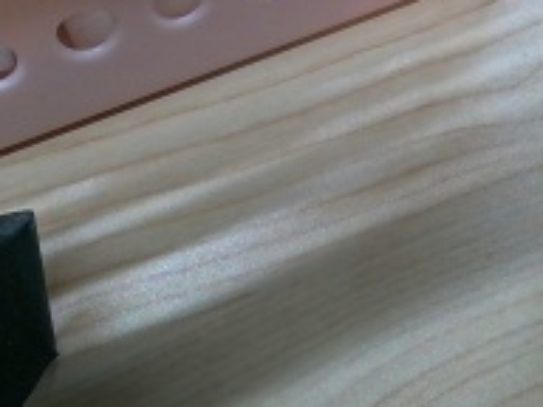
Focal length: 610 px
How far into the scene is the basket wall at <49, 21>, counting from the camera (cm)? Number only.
8.8
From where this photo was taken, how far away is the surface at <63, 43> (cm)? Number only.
9.4
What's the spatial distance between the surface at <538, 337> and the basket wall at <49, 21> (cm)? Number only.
8.7
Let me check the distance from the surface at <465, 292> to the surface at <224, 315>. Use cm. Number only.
3.9
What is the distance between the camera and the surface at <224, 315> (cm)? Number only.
9.7
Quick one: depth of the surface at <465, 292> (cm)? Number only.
9.8
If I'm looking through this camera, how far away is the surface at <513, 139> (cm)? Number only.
11.0
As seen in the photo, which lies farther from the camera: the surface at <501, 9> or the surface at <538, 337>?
surface at <501, 9>
